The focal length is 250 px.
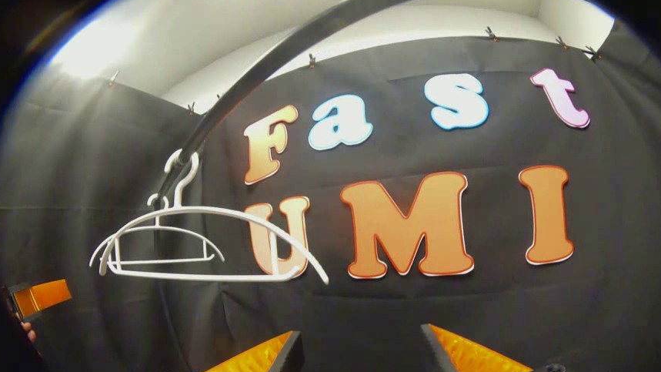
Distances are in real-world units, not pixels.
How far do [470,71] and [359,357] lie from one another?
1256 mm

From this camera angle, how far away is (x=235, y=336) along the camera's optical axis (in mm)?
890

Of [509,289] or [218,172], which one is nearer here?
[509,289]

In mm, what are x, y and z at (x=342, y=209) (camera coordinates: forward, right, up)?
(798, 40, -88)

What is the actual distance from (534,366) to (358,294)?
66.7cm

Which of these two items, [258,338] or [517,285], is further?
[258,338]

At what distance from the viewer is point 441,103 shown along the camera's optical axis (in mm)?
757

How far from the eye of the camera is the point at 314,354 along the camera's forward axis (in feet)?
2.297

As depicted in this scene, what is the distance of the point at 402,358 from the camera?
0.553m

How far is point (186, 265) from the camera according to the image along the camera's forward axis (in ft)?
2.966

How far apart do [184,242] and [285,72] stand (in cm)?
106.7

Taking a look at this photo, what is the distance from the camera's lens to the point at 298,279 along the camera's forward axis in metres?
0.815

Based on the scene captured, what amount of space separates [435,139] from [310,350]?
37.25 inches

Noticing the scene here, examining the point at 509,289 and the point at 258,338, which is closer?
the point at 509,289

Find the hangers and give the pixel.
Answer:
[198, 240]

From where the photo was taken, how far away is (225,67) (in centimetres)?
180.1

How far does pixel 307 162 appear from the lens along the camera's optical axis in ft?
3.019

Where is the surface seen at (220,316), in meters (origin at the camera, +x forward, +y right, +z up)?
(0.882, -0.519, -0.628)
